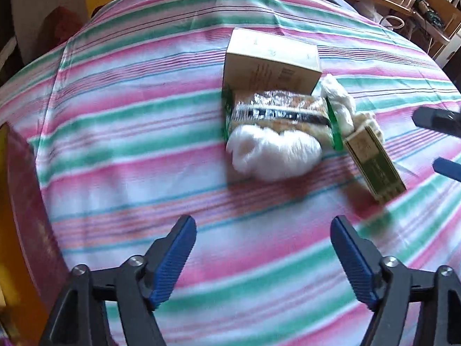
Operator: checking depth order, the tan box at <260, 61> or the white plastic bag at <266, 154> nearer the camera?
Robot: The white plastic bag.
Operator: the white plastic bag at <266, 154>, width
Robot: The white plastic bag at <266, 154>: about 4.0cm.
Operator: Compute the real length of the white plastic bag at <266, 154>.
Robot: I'd guess 7.9cm.
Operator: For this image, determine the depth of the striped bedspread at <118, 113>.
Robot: Looks like 18.5cm.
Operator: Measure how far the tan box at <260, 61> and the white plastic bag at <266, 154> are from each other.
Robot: 9.7cm
